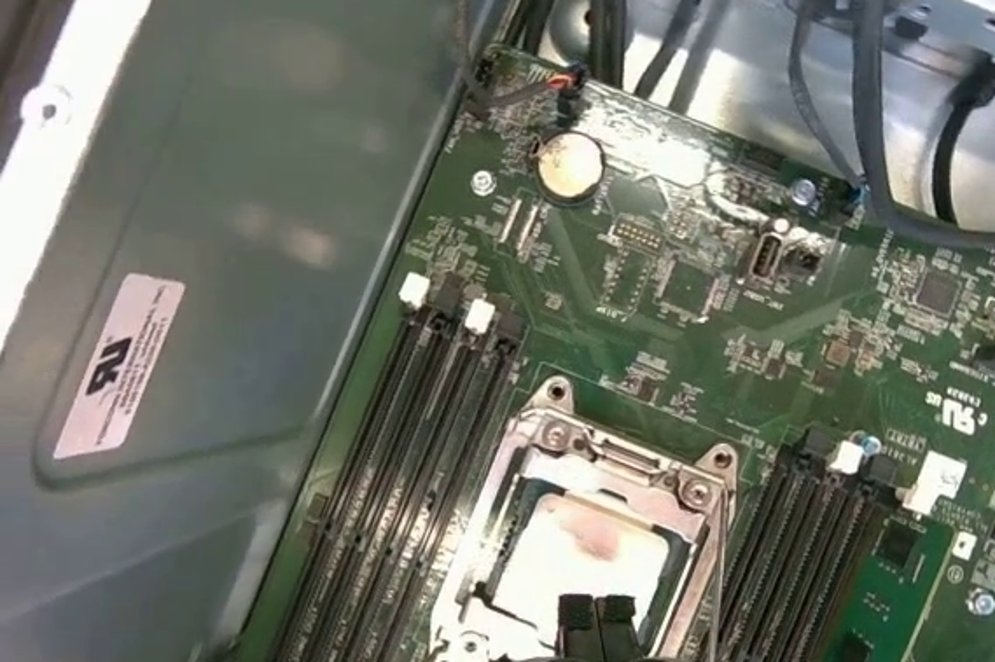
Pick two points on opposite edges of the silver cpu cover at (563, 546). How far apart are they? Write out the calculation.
Physical span ≈ 7.6 cm
Edges: (473, 511), (701, 600)
Span in pixels = sqrt((701 - 473)^2 + (600 - 511)^2) = 245 px
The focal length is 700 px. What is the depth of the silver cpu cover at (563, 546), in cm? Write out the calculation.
Depth = focal length * physical span / span in pixels = 700 * 7.6 / 245 = 21.7 cm
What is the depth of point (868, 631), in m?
0.196
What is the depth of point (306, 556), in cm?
21.4
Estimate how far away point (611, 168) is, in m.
0.219
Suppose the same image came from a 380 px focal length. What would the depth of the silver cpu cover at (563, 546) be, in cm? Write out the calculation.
Depth = focal length * physical span / span in pixels = 380 * 7.6 / 245 = 11.8 cm
